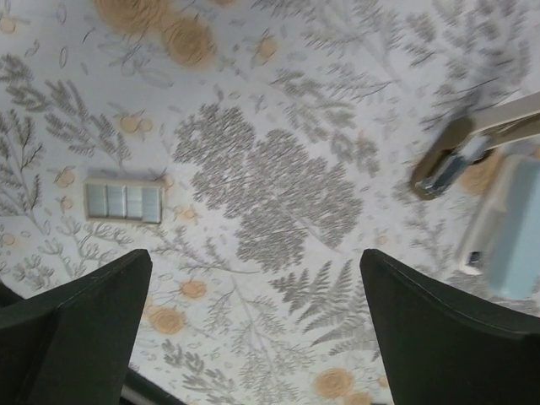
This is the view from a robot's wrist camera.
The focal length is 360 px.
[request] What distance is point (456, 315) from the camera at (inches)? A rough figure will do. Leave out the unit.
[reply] 3
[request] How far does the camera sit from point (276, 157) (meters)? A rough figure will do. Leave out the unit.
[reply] 0.27
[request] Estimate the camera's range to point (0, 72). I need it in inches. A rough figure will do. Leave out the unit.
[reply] 9
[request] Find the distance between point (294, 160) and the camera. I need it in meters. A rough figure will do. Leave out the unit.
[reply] 0.27
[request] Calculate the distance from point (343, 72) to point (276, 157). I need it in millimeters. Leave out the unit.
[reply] 75
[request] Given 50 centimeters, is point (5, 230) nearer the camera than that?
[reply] yep
